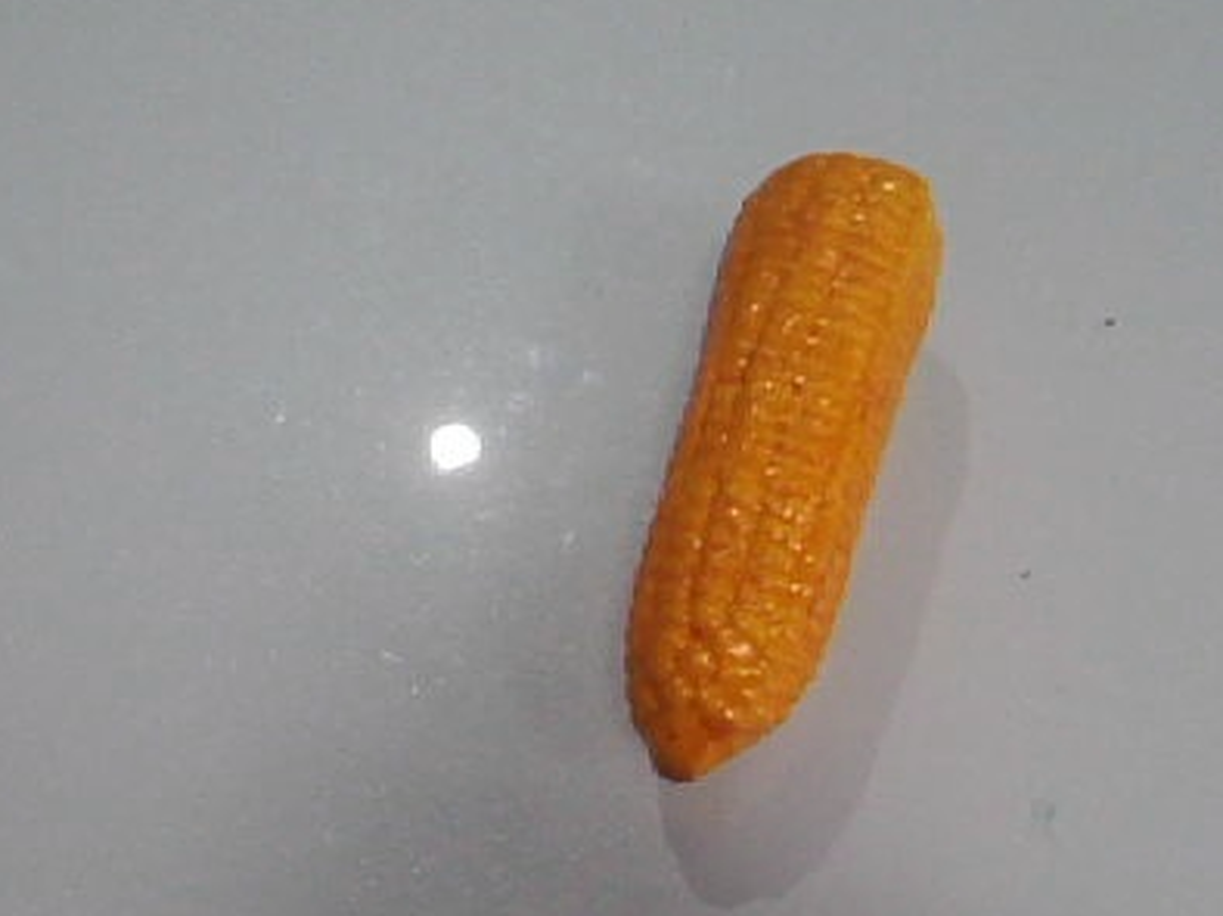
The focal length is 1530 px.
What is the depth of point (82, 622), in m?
0.328
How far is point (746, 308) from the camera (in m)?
0.301
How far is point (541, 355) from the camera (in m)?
0.348
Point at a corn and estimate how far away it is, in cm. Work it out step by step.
Location: (817, 318)
Edge pixels: (675, 776), (866, 159)
Span in the image = √((866 − 675)² + (776 − 159)²) = 646 px
Real span ≈ 13.0 cm
Distance from the camera = focal length × real span / span in the image = 1530 × 13.0 / 646 = 30.8 cm
